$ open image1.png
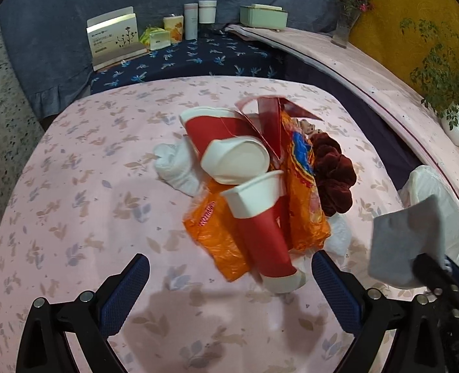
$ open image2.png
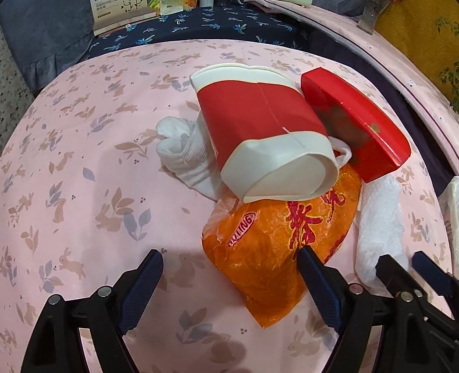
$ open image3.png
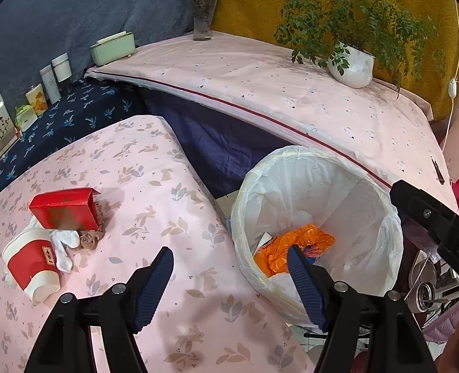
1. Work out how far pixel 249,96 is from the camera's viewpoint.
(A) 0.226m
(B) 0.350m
B
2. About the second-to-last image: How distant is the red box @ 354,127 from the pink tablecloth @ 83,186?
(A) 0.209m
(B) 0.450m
A
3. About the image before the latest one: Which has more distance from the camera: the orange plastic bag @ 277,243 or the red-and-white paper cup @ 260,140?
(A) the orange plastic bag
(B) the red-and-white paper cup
A
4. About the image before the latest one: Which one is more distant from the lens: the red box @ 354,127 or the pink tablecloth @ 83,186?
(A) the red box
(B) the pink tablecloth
B
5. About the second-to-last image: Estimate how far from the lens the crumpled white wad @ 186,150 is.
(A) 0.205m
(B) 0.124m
B
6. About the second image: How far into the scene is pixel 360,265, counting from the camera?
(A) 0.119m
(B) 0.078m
A
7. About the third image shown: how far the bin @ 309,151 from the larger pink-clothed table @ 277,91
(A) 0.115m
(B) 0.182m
B
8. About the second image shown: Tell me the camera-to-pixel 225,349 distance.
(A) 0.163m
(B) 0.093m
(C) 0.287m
B
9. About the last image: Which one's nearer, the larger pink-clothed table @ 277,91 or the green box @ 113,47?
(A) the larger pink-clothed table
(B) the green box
A
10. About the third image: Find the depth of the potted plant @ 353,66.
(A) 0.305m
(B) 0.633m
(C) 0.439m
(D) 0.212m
C
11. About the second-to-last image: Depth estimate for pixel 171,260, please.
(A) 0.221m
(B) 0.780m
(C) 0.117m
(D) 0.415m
C
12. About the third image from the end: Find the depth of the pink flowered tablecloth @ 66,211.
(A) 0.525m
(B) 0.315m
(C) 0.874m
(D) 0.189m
D
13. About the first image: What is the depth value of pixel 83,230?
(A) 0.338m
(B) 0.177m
B
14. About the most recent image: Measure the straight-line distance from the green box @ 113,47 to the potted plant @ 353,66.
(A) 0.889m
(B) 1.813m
A
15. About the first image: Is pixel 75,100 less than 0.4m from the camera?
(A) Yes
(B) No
B
